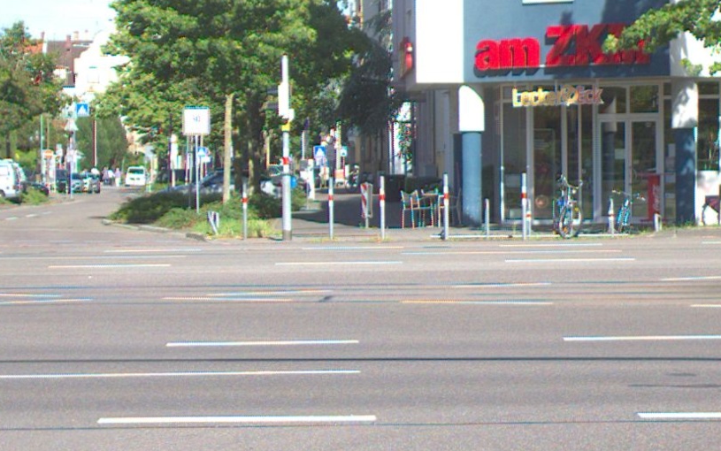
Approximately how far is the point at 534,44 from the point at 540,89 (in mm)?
933

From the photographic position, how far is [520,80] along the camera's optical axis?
64.1 metres

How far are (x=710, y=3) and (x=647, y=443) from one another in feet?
124

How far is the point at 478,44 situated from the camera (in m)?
63.1

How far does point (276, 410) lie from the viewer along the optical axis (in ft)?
57.8

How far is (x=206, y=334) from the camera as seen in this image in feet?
79.9

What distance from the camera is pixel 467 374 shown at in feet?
65.9

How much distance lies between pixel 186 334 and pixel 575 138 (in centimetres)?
4096

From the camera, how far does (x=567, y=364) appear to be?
20669 millimetres

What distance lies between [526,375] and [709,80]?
41.6m

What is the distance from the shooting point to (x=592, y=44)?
6112 centimetres

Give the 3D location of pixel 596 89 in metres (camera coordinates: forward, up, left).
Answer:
(61.39, 2.73, -4.79)

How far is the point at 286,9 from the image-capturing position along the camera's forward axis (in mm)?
78532

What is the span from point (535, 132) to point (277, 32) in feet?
43.3

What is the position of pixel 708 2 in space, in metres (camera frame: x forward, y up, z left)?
(53.10, 3.89, -6.10)

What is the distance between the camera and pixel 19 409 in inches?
711

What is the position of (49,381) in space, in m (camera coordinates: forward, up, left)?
(19.96, -1.02, 2.04)
